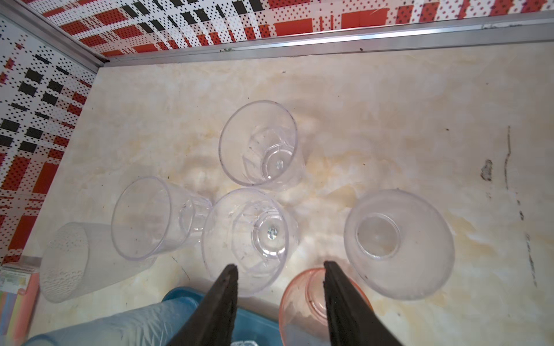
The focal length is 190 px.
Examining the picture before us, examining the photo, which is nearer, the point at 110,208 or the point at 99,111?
the point at 110,208

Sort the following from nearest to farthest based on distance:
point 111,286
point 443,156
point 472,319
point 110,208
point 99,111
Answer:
point 472,319
point 443,156
point 111,286
point 110,208
point 99,111

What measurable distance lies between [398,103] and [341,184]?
0.12 m

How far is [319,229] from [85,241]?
0.27 m

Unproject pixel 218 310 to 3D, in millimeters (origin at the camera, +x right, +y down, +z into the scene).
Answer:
(-21, 46, 68)

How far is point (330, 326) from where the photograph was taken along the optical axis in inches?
3.44

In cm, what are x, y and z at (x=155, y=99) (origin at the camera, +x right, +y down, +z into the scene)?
(-24.7, -13.2, 38.9)

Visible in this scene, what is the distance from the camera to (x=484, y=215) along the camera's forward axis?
0.20 m

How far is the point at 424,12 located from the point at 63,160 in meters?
0.73

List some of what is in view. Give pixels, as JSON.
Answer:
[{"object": "pink glass", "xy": [302, 302]}]

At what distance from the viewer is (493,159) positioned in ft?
0.68

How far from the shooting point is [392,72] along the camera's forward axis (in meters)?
0.26

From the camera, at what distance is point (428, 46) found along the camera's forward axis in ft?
0.89

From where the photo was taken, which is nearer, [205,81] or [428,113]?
[428,113]

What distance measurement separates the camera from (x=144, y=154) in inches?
14.14

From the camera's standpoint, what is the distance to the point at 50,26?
41.8 centimetres

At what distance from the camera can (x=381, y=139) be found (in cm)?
24.7

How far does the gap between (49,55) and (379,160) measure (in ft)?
2.36
